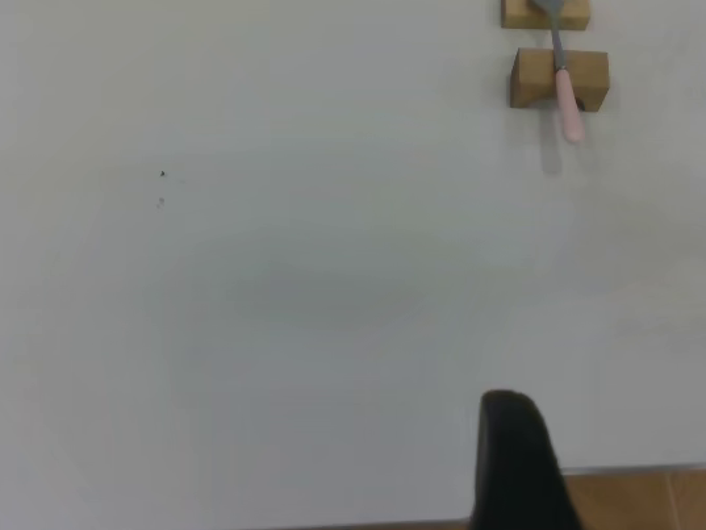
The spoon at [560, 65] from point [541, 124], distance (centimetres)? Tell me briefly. 4 centimetres
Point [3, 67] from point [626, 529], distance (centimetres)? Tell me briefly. 127 centimetres
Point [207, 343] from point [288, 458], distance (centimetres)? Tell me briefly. 9 centimetres
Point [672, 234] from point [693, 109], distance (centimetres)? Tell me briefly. 10 centimetres
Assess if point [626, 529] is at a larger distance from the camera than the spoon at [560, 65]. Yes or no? Yes
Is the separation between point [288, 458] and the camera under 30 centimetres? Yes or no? No
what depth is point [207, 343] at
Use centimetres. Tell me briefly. 49 centimetres, roughly.
